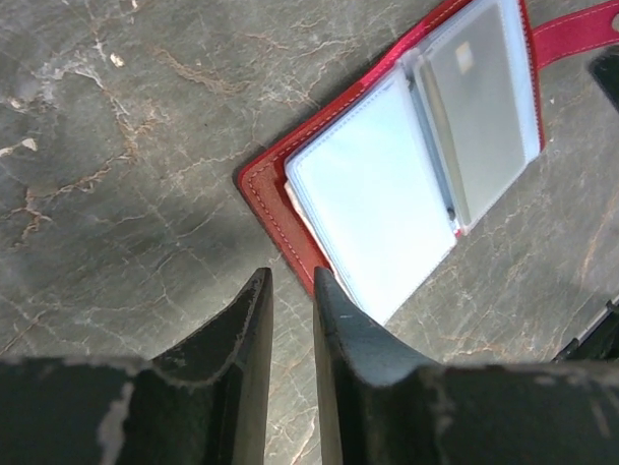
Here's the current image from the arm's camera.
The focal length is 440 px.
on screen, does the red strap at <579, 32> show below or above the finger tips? above
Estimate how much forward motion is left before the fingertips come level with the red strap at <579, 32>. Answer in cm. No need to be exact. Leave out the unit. 11
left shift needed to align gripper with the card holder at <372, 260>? no
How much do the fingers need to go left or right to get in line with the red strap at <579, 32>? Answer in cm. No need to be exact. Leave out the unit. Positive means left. -13
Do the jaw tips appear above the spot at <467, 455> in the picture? yes
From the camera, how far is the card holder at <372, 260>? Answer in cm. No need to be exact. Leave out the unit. 18
